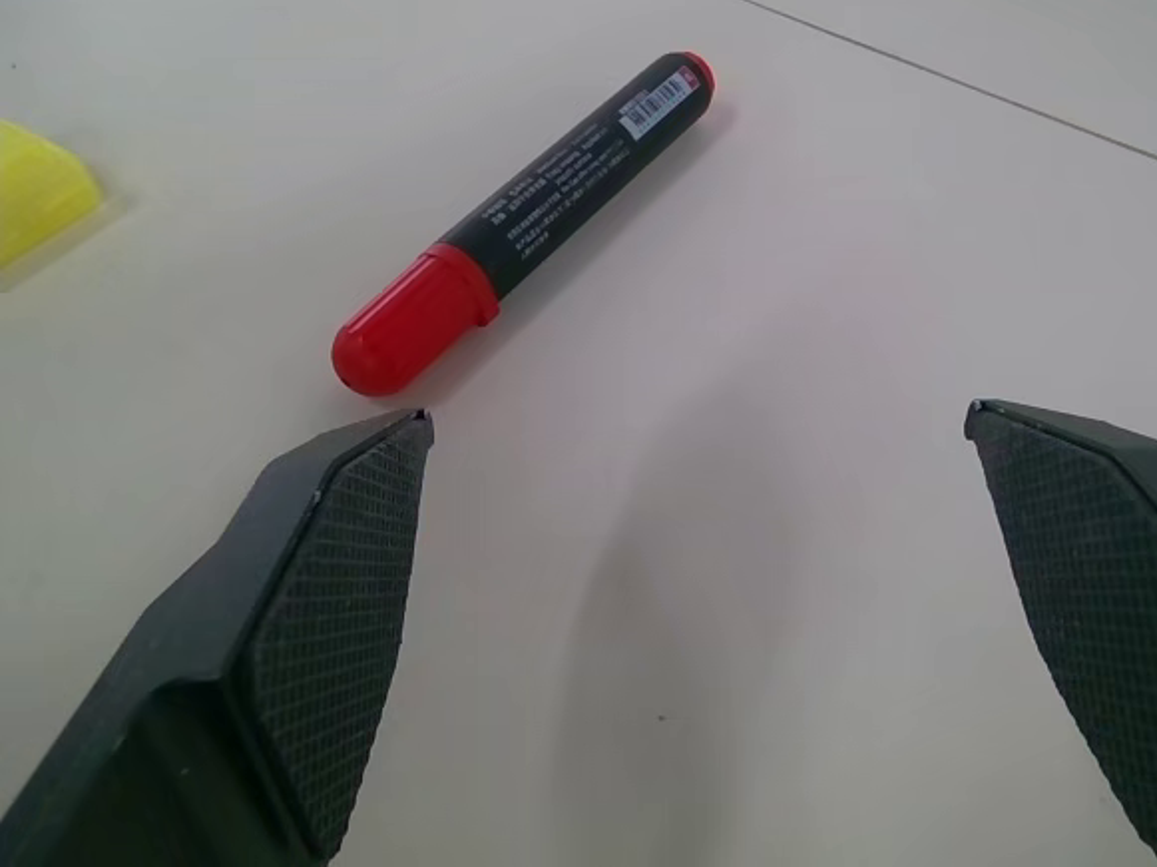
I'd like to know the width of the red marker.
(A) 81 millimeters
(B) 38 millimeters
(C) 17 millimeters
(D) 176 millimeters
C
